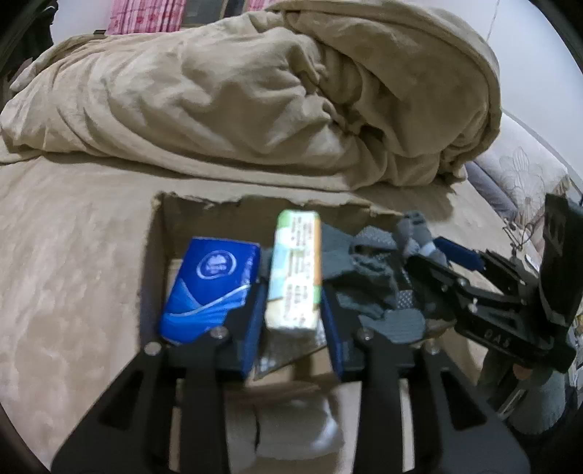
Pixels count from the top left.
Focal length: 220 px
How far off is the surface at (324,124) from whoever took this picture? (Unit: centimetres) Roughly 27.7 centimeters.
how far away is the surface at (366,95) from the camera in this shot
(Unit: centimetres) Roughly 25.4 centimeters.
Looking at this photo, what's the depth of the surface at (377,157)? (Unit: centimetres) Roughly 33.7 centimeters.
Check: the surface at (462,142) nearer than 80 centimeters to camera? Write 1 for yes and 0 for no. 1
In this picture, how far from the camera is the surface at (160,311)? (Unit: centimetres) Roughly 12.1 centimeters.
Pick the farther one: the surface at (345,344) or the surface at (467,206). The surface at (467,206).
